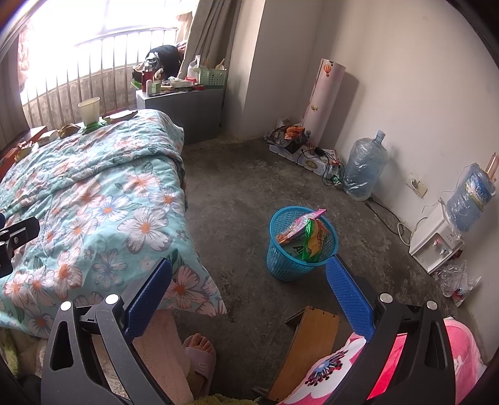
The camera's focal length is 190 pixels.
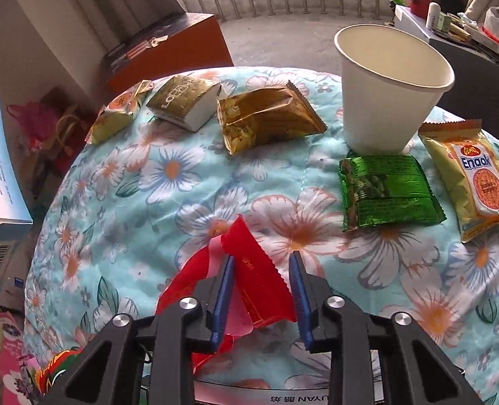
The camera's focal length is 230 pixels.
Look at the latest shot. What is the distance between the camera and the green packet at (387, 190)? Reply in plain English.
The range from the camera to the green packet at (387, 190) is 12.5 cm.

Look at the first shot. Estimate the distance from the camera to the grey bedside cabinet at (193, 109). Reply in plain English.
Measured from the camera, the grey bedside cabinet at (193, 109) is 114.9 cm away.

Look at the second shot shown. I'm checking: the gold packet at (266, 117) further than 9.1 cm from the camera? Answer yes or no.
yes

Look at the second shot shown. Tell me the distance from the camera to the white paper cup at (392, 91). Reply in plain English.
The range from the camera to the white paper cup at (392, 91) is 8.7 cm.

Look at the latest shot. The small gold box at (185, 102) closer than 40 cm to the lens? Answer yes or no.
yes

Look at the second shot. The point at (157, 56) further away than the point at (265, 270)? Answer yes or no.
yes

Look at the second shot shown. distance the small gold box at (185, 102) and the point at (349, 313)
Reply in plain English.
A straight line from the small gold box at (185, 102) to the point at (349, 313) would be 20.6 cm long.

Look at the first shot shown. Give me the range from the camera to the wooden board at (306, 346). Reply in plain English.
Along the camera's viewing axis, the wooden board at (306, 346) is 38.9 cm out.

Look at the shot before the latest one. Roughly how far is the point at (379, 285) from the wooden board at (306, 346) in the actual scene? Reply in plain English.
The actual distance between the point at (379, 285) and the wooden board at (306, 346) is close to 62.0 cm.

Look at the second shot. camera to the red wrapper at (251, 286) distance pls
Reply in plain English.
The distance from the camera to the red wrapper at (251, 286) is 10.6 cm.

